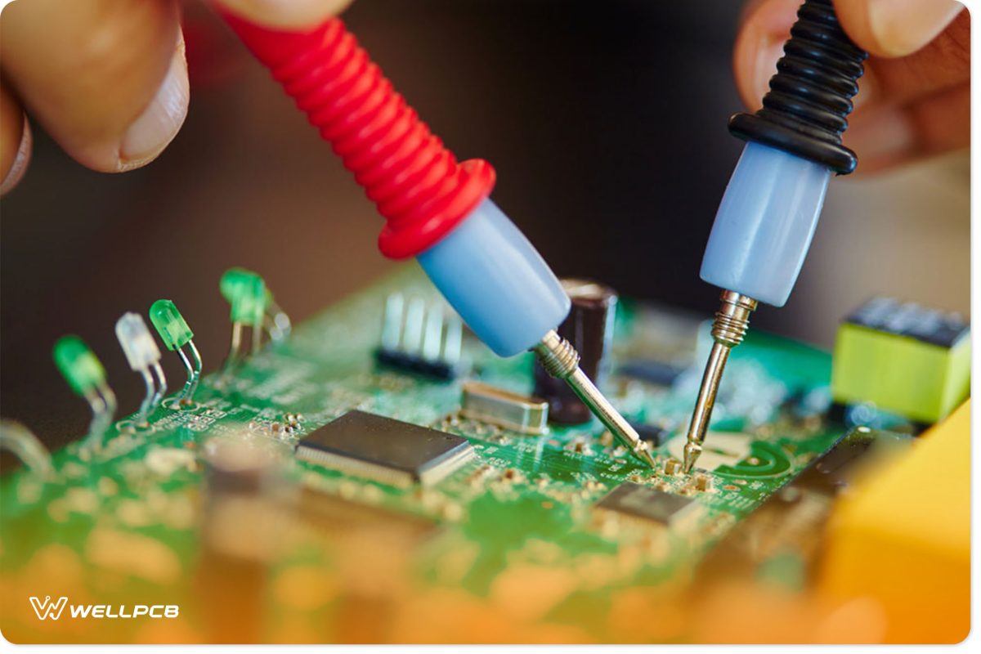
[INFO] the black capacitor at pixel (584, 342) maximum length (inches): 0.6
